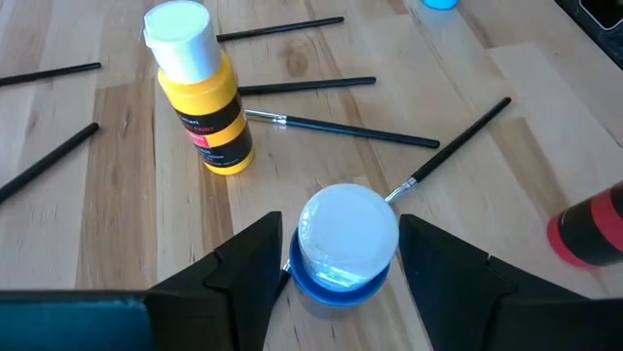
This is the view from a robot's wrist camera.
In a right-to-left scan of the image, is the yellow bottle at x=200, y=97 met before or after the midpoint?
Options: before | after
after

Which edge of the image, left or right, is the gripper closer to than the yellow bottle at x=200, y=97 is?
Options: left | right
right

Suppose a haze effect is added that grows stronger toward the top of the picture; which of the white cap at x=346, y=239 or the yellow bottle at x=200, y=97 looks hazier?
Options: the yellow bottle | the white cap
the yellow bottle

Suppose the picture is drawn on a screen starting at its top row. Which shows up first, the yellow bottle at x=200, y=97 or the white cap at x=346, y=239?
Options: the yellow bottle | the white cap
the yellow bottle

